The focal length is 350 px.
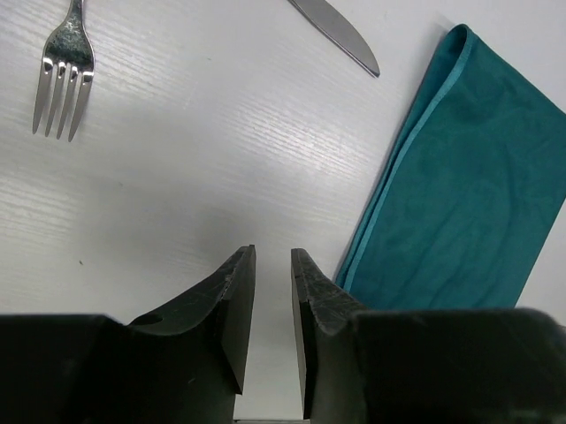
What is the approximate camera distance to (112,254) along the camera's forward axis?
0.217 meters

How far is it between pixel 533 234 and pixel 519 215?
41mm

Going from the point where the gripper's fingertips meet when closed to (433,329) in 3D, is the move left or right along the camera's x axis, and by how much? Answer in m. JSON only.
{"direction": "right", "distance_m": 0.020}

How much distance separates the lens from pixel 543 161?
354mm

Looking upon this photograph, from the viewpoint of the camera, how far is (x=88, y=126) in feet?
0.632

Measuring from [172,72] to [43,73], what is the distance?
0.065m

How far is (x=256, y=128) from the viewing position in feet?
0.757

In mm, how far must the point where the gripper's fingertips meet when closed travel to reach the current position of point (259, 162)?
104

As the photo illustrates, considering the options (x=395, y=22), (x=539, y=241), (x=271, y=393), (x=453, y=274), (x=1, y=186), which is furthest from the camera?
(x=539, y=241)

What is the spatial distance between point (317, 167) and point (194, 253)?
0.109 meters

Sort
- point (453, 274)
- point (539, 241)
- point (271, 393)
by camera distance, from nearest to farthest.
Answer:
point (271, 393)
point (453, 274)
point (539, 241)

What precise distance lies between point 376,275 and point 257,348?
0.396 ft

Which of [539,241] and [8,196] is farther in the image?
[539,241]

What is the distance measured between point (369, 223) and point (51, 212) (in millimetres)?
223

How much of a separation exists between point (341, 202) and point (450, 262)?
150 millimetres

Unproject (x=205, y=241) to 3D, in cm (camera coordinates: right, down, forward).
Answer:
(-5.5, 1.7, 23.9)

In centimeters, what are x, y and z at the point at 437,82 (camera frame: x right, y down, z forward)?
(12.0, -10.6, 27.1)

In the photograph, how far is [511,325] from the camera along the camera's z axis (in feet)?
0.107

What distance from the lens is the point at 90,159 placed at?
0.197 m

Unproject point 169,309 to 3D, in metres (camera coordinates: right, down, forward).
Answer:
(-0.028, 0.022, 0.082)

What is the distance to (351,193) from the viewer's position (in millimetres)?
276

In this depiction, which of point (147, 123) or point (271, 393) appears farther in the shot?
point (271, 393)

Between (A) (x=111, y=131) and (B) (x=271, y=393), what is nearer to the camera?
(A) (x=111, y=131)

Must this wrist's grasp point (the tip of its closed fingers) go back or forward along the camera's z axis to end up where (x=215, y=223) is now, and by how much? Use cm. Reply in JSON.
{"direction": "forward", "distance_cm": 8.8}

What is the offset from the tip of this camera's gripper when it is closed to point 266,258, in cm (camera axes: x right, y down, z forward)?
(-0.8, 1.5, 11.2)

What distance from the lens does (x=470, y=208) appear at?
13.14 inches

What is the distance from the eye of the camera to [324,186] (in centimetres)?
26.4
